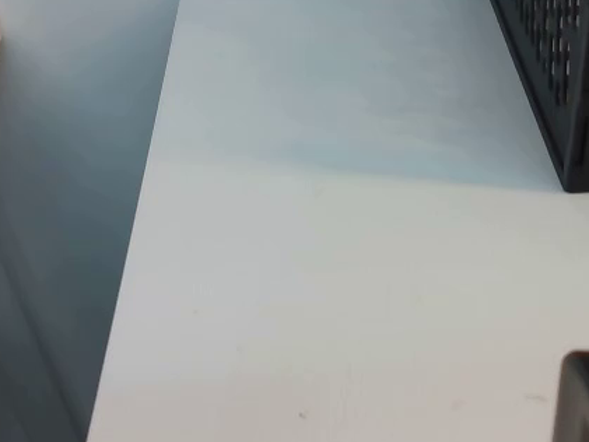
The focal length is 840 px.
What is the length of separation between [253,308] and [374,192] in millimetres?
89

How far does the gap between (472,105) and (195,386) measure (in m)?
0.22

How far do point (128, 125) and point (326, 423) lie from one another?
1.354 feet

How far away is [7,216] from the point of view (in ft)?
2.39

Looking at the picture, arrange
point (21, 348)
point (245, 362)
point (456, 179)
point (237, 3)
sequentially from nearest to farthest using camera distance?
point (245, 362) < point (456, 179) < point (237, 3) < point (21, 348)

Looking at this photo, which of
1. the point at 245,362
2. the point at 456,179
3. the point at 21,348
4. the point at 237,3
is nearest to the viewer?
the point at 245,362

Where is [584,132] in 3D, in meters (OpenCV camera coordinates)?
(0.125, -0.038, 0.366)

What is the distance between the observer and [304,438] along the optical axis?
299mm

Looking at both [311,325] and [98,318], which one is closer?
[311,325]

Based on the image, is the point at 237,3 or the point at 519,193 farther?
the point at 237,3

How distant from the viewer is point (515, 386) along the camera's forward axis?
308 millimetres

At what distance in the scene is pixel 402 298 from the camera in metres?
0.34

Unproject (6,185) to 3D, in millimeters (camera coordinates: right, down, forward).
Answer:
(-240, -30, 703)

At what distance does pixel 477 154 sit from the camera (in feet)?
1.35

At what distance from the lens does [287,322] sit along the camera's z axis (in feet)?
1.11

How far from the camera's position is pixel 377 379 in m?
0.32

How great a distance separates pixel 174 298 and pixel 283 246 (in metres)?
0.05

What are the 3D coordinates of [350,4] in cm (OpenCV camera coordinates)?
(3.6, -13.8, 53.4)

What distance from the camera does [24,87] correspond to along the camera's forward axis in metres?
0.64

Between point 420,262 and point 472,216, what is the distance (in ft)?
0.12

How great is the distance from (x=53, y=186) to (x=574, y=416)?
64.7 cm

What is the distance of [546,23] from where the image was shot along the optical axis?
39.9 centimetres

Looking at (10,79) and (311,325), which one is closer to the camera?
(311,325)
